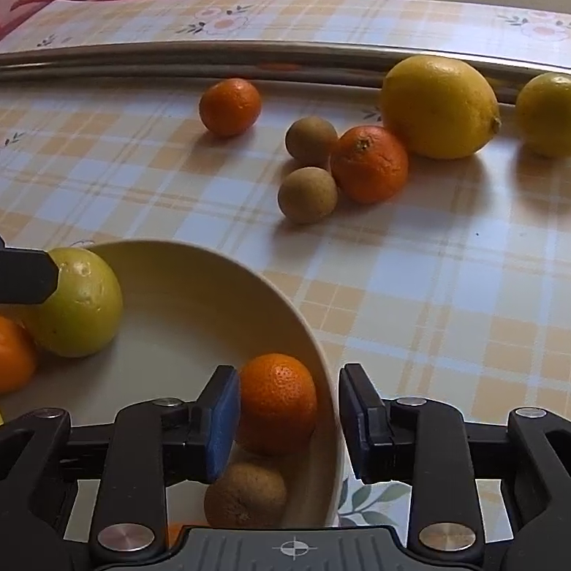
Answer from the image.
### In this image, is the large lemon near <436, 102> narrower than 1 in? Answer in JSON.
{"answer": false}

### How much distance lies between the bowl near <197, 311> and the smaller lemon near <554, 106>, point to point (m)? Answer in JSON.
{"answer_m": 0.200}

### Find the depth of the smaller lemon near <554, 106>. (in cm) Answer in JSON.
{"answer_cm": 24.6}

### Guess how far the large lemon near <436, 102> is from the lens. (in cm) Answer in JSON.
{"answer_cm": 25.1}

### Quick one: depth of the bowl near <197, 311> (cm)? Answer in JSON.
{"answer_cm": 23.3}

